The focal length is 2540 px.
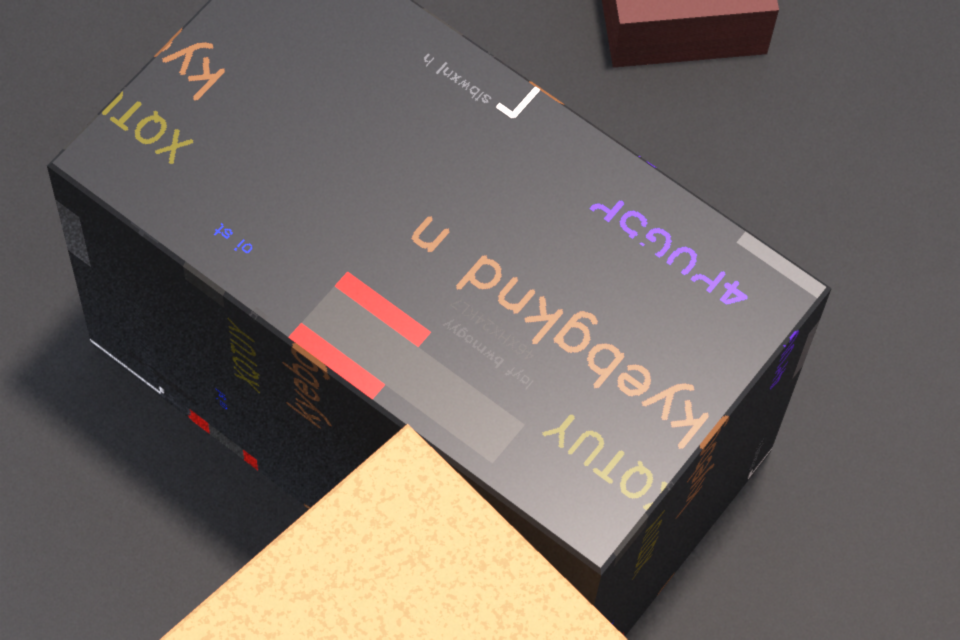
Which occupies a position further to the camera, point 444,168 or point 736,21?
point 736,21

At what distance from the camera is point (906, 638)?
1.689 ft

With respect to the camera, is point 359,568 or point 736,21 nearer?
point 359,568

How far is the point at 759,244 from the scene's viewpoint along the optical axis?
46.1 cm

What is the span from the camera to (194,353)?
49.1 centimetres

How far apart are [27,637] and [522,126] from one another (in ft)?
0.476

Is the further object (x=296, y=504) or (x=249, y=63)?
(x=296, y=504)

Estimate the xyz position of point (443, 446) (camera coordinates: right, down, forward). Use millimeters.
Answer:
(-6, 22, 442)

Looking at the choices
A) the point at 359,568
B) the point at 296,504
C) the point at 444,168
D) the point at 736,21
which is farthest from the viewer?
the point at 736,21

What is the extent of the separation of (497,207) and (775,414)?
0.077 m

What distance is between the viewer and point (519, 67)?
22.36 inches

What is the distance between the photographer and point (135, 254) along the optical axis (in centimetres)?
46.9

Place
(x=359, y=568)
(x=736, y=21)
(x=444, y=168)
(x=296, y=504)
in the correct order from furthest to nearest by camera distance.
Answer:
(x=736, y=21), (x=296, y=504), (x=444, y=168), (x=359, y=568)

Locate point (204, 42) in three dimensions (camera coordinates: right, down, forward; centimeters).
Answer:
(-5.1, -5.2, 47.5)

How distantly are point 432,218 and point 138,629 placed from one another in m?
0.112

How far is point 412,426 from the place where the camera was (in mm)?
443

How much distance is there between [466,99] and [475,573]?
0.101 m

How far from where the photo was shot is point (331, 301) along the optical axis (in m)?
0.453

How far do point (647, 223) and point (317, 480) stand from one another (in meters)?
0.089

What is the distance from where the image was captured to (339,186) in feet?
1.518

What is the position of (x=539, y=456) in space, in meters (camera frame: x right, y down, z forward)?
(0.010, 0.024, 0.442)

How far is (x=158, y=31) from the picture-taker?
56.9 centimetres

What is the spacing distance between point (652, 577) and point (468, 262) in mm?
78
